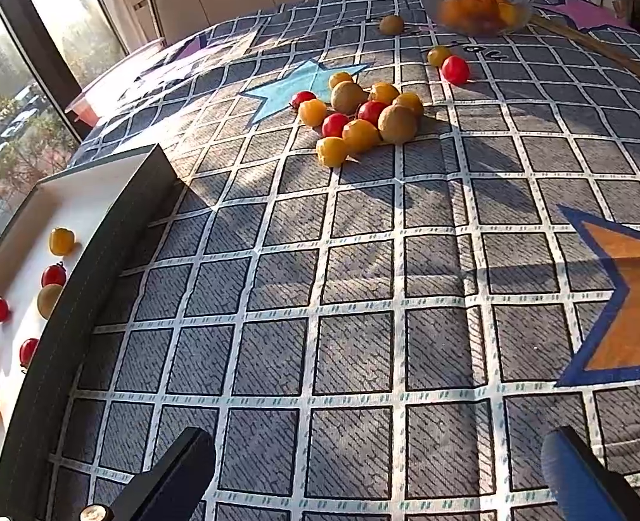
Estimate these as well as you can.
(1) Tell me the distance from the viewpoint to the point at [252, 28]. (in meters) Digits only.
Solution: 0.554
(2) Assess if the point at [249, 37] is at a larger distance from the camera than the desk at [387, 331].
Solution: Yep
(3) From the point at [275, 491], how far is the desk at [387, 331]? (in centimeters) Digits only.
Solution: 8.2
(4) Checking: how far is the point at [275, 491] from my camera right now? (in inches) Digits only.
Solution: 5.3
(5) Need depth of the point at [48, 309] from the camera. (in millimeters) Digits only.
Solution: 218
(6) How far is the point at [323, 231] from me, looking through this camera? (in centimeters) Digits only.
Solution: 21.4
